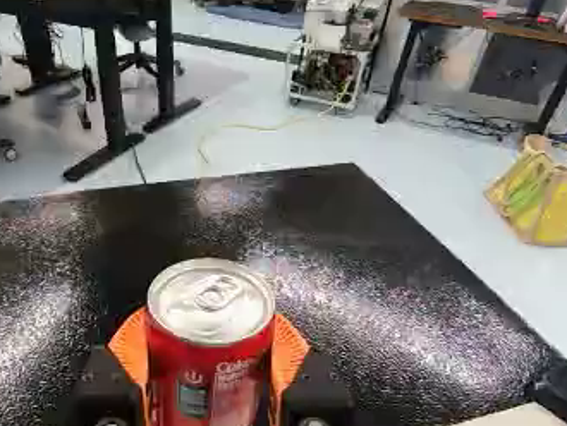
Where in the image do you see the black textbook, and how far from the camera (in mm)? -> Not in the image.
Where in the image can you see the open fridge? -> Not in this picture.
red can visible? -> Yes.
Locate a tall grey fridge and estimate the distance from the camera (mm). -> No tall grey fridge in view.
